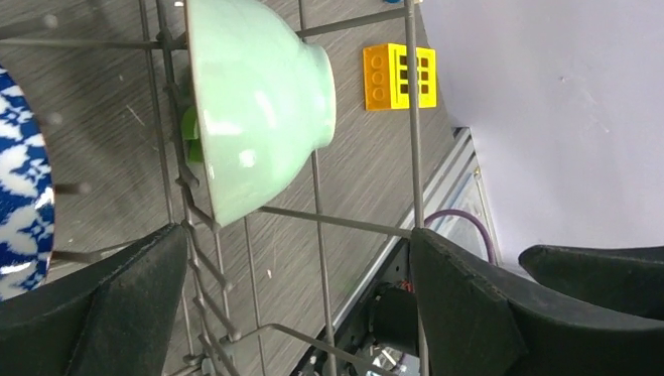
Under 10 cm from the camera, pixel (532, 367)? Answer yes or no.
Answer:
yes
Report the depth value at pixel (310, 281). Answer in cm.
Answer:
41.1 cm
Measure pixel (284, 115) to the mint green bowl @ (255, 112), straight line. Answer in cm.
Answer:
1.5 cm
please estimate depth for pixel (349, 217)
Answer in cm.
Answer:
44.8 cm
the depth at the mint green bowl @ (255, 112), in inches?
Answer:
6.5 in
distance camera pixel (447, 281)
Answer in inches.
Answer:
4.3 in
